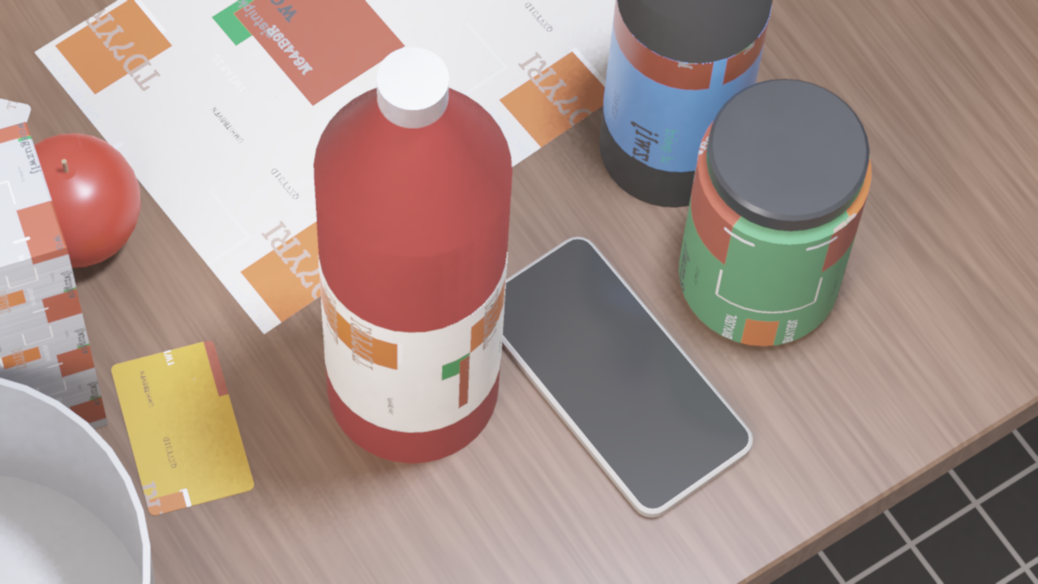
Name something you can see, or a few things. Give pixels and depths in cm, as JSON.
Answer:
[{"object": "jar", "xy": [774, 212], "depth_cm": 140.3}]

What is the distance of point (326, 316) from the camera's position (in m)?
1.40

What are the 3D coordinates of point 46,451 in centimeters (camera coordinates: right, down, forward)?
(-22.9, 7.7, 143.4)

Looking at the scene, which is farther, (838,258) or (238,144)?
(238,144)

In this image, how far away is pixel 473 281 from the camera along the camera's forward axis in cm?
133.0

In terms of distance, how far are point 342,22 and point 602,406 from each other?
268mm

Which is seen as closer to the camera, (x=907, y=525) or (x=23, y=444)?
(x=23, y=444)

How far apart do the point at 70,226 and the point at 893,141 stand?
440mm

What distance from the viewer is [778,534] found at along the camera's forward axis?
4.867 feet

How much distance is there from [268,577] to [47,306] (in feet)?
0.64

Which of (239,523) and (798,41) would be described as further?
(798,41)

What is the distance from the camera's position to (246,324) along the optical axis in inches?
60.03

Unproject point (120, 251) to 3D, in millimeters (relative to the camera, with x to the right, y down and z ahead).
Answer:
(-208, -21, 1541)

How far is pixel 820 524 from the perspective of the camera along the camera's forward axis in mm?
1486

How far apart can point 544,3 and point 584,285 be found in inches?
6.93

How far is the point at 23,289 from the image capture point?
4.393ft

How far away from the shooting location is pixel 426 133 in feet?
4.09

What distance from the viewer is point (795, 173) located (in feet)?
4.63
